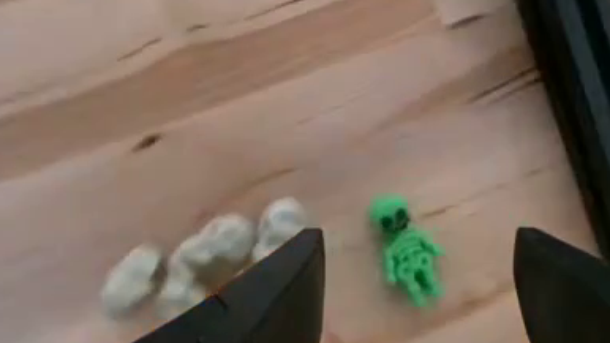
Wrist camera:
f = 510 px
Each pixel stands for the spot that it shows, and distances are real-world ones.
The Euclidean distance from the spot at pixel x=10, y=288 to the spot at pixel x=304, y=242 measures ten centimetres.
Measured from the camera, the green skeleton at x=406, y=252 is fifteen centimetres away.
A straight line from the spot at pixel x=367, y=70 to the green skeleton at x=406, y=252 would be five centimetres long.
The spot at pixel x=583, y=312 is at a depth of seven centimetres.
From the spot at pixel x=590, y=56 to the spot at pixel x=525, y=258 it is eight centimetres.
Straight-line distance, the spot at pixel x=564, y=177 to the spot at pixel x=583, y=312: nine centimetres.
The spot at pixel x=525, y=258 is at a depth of nine centimetres.
